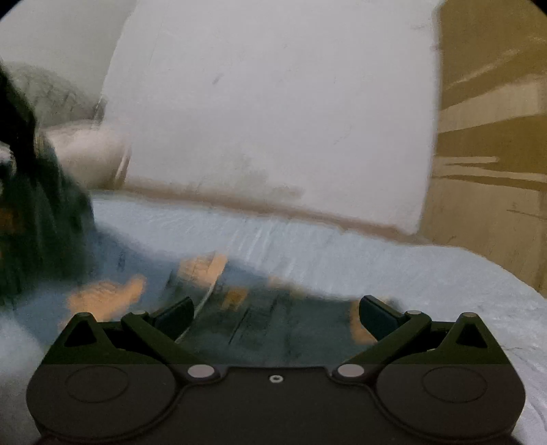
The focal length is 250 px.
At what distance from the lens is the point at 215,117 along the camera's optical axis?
4.693 feet

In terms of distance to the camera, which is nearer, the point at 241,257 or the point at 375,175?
the point at 241,257

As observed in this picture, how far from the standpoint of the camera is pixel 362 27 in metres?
1.20

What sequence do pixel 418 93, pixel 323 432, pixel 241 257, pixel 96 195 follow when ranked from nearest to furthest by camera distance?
pixel 323 432 < pixel 241 257 < pixel 96 195 < pixel 418 93

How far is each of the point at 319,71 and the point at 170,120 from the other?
1.00m

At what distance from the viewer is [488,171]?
0.79 meters

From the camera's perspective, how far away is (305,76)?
132.6 centimetres

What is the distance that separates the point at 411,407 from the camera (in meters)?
0.04

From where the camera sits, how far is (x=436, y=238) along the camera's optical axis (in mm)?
1209

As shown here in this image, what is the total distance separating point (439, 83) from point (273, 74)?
1.10m

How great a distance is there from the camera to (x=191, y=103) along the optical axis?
4.656 feet

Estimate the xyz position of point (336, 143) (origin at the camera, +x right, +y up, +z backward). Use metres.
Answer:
(0.345, 0.526, -1.399)

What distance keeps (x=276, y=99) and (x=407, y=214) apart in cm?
105.6

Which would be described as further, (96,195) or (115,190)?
(115,190)

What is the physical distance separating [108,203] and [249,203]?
0.82 m

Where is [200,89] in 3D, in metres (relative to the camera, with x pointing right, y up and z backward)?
(-0.496, 0.929, -1.395)

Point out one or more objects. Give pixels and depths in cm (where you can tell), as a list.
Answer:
- pants (212, 291)
- wall panel (274, 120): 140.4 cm

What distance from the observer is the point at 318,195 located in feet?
4.83
